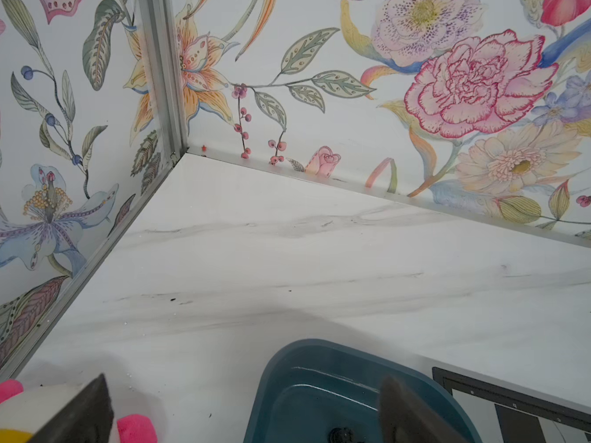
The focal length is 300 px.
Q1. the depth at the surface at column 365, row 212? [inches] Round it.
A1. 19

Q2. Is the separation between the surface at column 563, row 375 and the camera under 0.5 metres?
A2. yes

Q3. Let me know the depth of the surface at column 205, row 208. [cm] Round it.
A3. 43

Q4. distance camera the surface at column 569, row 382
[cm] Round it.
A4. 36

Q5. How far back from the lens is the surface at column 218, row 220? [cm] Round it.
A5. 42

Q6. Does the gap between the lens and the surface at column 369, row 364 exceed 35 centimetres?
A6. no

